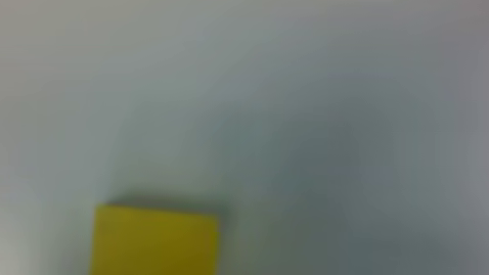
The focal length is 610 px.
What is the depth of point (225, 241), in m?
0.23
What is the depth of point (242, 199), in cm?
23.2
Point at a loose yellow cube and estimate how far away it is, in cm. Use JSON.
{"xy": [152, 271], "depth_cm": 18.6}
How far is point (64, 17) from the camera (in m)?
0.23
